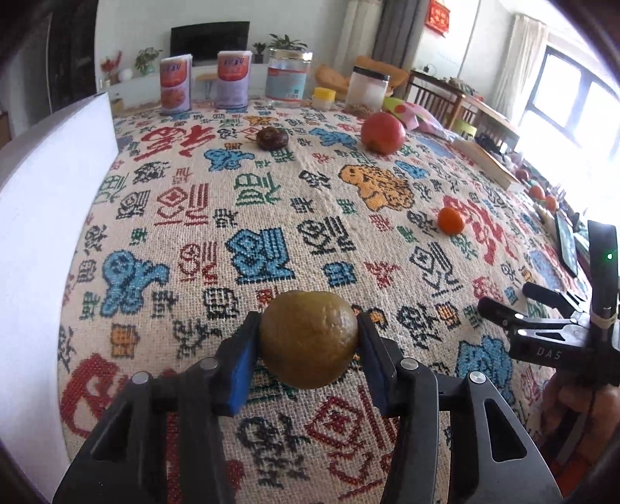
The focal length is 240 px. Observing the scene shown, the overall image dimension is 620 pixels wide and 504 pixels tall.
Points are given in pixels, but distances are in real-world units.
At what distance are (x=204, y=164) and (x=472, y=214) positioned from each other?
0.351 meters

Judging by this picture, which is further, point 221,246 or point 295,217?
point 295,217

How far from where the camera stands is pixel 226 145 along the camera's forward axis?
0.897 ft

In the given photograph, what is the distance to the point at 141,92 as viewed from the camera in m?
1.676

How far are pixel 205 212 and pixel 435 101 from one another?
236.4cm

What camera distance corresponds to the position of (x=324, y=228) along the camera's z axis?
197 millimetres

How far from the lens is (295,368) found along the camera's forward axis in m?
0.092

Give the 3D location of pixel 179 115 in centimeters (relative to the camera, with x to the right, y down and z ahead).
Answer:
(-23.4, -26.0, 33.9)

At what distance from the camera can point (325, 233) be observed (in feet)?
0.634

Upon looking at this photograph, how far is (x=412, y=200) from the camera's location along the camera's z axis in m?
0.257

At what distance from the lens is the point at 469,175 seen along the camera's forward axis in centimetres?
37.5

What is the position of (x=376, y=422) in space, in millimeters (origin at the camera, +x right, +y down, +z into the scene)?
(39, 92, 106)

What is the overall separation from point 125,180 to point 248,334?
0.239 meters

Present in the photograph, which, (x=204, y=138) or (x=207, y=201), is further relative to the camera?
(x=204, y=138)

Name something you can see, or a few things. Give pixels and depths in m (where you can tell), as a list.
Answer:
- dark brown fruit (272,138): 0.263 m
- brownish-green round fruit (309,339): 0.092 m
- big red fruit (383,133): 0.289 m
- white board (47,233)

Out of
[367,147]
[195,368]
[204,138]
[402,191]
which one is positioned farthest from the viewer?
[367,147]

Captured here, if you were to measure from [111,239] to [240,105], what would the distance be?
0.358m

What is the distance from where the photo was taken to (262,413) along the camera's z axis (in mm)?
103
